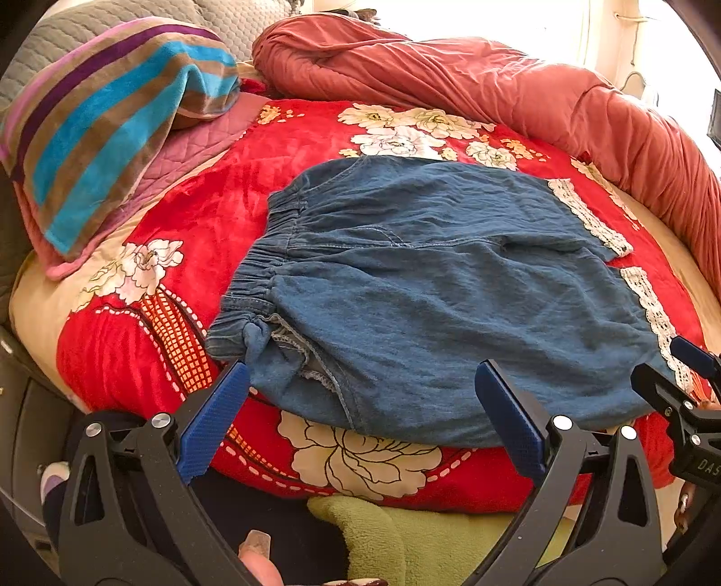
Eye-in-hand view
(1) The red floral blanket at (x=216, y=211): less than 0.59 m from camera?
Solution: yes
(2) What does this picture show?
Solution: A pair of blue denim pants with lace-trimmed hems lies on a red floral blanket on a bed, with a striped pillow and a bunched coral cover behind it and black and blue gripper jaws in the foreground.
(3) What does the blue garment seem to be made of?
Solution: Denim or a similar woven fabric
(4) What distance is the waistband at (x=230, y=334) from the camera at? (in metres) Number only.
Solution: 0.157
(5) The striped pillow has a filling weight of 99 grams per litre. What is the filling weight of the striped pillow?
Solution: 99 grams per litre
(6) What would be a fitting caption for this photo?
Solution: Lace-trimmed blue pants laid out on a red floral blanket.
